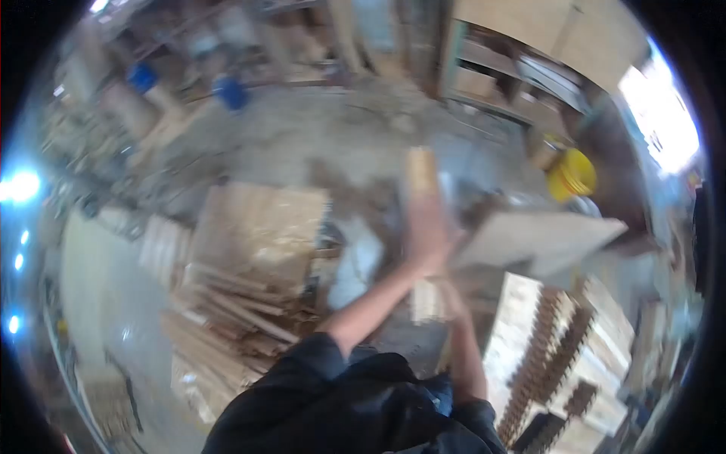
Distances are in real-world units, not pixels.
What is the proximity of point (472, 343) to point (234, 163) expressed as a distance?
1.854 metres

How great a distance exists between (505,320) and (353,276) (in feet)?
3.165

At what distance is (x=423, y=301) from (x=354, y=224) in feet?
3.484

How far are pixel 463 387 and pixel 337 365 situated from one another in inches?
11.58

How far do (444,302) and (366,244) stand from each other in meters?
1.021

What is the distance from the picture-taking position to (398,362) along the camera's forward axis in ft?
1.981

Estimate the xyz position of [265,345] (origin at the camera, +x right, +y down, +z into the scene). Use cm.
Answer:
(-28.9, 33.8, 64.6)

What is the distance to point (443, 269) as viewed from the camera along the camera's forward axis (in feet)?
1.715

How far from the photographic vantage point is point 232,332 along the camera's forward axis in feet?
2.132

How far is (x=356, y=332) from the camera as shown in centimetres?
40.3

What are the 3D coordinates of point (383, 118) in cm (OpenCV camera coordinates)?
(21.6, -94.4, 163.5)

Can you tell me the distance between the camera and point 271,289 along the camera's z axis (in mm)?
741

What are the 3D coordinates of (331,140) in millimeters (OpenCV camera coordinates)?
(-189, -741, 1630)

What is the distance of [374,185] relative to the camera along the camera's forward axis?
5.368 feet

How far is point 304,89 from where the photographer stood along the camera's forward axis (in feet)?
4.835

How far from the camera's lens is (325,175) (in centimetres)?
158.6

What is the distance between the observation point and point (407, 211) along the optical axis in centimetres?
56.5
